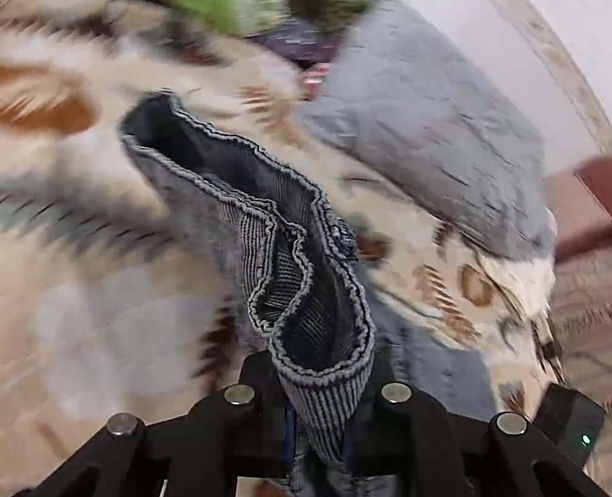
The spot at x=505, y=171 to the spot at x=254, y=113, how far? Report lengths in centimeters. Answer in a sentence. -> The estimated distance from the spot at x=254, y=113 to the spot at x=505, y=171 is 56.5 cm.
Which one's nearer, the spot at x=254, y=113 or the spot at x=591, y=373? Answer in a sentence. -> Of the spot at x=254, y=113 and the spot at x=591, y=373, the shallower in depth is the spot at x=254, y=113.
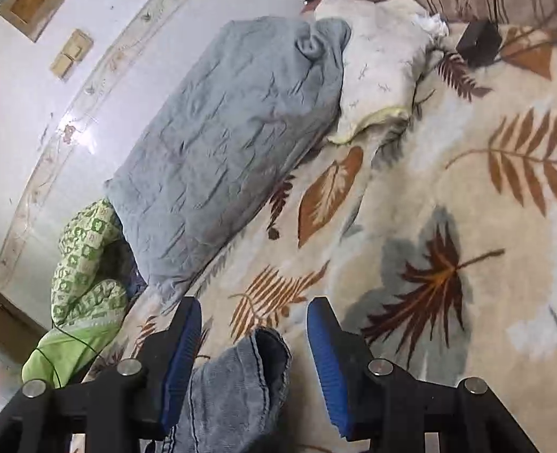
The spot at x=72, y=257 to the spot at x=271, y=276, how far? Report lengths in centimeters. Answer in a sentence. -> The estimated distance from the spot at x=271, y=276 to the spot at x=72, y=257 is 64.3 cm.
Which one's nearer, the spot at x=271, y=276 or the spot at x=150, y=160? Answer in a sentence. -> Of the spot at x=271, y=276 and the spot at x=150, y=160, the shallower in depth is the spot at x=271, y=276.
